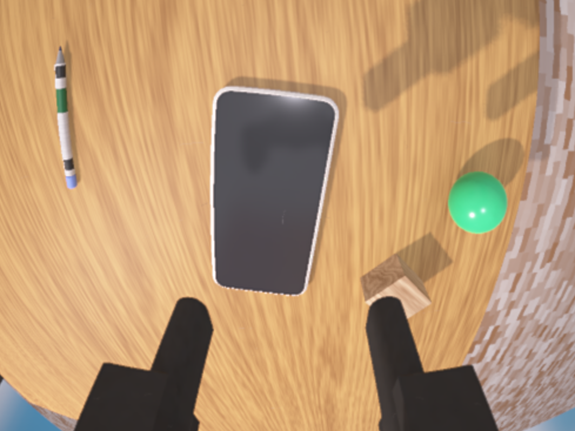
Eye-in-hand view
For this image, determine the depth of the ball seen at <477, 202>. Reply in plain English.
The ball seen at <477, 202> is at a depth of 156 mm.
How far back from the block seen at <395, 284> is the surface at <460, 329> along the optical axis? Reply in plain English.
In this image, the surface at <460, 329> is behind the block seen at <395, 284> by roughly 65 mm.
Find the depth of the surface at <211, 238>. Reply in plain English.
Measured from the camera, the surface at <211, 238> is 218 mm away.
What's the z-distance of the pen seen at <64, 120> from the camera? Reply in plain English.
The scene depth at the pen seen at <64, 120> is 169 mm.
Tell me the distance from the viewpoint to the phone seen at <268, 186>. Reply in plain English.
Seen from the camera, the phone seen at <268, 186> lies at a depth of 187 mm.
how far past the surface at <86, 18> is the surface at <319, 430>, depth-wise
Reply in plain English.
Relative to the camera, the surface at <319, 430> is deeper than the surface at <86, 18> by 247 mm.
Is it the surface at <469, 14> or the surface at <320, 402> that's farther from the camera? Reply in plain English.
Of the surface at <469, 14> and the surface at <320, 402>, the camera is farther from the surface at <320, 402>.
Please compute the straight-line distance between the phone seen at <268, 186> and the pen seen at <64, 120>. Reply in plain English.
Taking depth into account, the phone seen at <268, 186> and the pen seen at <64, 120> are 150 mm apart.
